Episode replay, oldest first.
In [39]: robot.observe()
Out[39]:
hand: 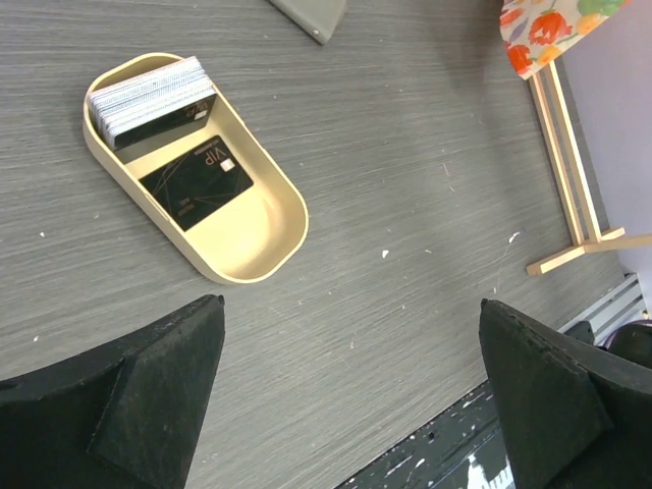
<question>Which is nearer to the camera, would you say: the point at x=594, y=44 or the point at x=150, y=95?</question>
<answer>The point at x=150, y=95</answer>
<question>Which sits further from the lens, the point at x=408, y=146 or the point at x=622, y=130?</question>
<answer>The point at x=622, y=130</answer>
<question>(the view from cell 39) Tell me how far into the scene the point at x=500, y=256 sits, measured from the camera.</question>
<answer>Roughly 22.8 in</answer>
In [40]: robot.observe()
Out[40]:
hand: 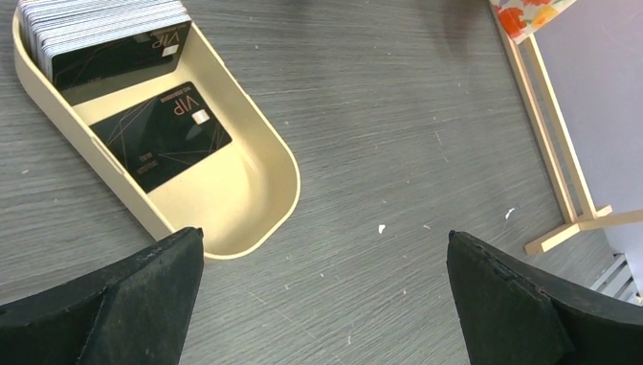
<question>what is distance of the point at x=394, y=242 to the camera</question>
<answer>Roughly 15.5 in</answer>
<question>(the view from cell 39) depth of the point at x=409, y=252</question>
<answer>Roughly 19.6 in</answer>
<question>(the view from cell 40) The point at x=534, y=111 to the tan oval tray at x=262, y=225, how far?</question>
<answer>Roughly 20.1 in</answer>
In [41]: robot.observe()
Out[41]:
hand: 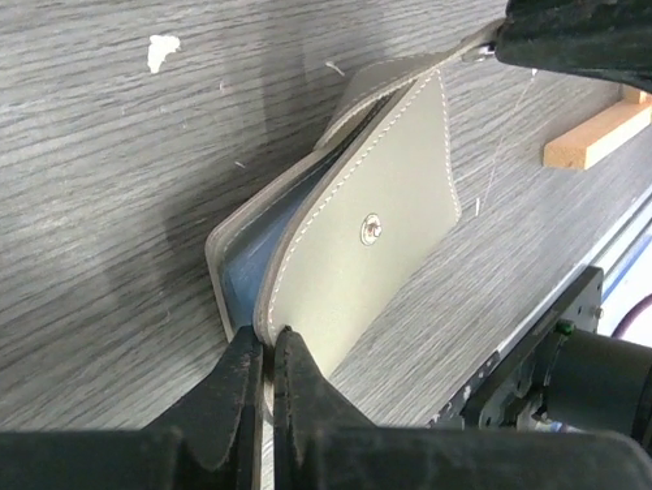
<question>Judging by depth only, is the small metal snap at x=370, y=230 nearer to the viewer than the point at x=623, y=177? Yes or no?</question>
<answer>Yes</answer>
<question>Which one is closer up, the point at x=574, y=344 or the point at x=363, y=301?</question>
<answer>The point at x=363, y=301</answer>
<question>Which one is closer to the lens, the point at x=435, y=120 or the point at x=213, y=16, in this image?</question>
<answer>The point at x=213, y=16</answer>
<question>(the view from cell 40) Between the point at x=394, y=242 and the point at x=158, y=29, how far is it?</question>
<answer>Roughly 10.5 in</answer>
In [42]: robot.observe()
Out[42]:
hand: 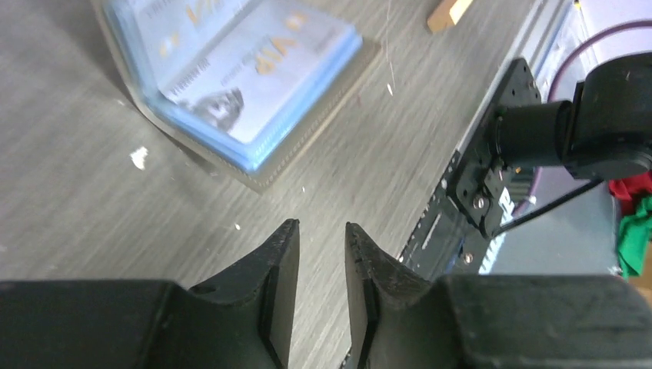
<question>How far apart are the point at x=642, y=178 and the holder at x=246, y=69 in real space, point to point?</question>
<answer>Roughly 27.7 in</answer>
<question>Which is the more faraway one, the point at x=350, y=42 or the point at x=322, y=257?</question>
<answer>The point at x=322, y=257</answer>
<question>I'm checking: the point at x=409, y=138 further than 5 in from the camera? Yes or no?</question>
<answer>Yes</answer>
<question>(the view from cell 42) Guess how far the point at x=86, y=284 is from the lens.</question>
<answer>Roughly 1.3 in</answer>
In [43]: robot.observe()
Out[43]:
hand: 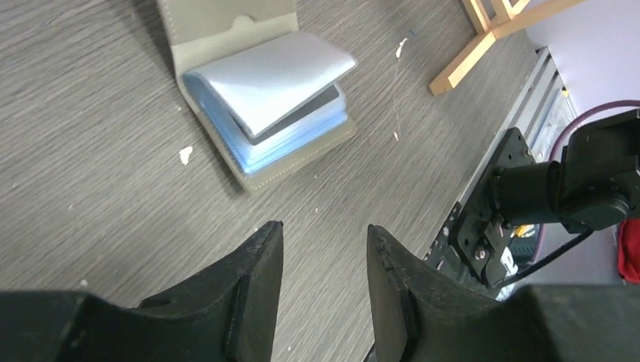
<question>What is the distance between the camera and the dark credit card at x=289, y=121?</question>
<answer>Roughly 9.4 in</answer>
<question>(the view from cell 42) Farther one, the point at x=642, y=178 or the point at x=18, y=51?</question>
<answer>The point at x=642, y=178</answer>
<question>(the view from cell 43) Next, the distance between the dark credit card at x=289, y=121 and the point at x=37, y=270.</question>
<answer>Roughly 5.8 in</answer>
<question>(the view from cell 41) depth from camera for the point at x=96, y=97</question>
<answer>Roughly 4.8 in</answer>
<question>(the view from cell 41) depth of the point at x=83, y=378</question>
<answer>Roughly 5.1 in</answer>
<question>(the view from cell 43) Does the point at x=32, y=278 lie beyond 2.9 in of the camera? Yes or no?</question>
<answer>Yes</answer>
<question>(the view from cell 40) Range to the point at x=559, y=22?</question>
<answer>Roughly 27.7 in</answer>
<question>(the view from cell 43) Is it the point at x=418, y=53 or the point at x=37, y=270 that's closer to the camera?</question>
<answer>The point at x=37, y=270</answer>
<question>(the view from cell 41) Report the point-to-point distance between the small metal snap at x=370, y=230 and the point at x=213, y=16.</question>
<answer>Roughly 2.8 in</answer>
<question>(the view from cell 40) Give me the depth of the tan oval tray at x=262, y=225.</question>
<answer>Roughly 11.3 in</answer>
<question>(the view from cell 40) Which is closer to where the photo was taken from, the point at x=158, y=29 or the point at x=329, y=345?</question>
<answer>The point at x=158, y=29</answer>
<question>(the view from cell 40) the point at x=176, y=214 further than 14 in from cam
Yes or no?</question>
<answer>No</answer>
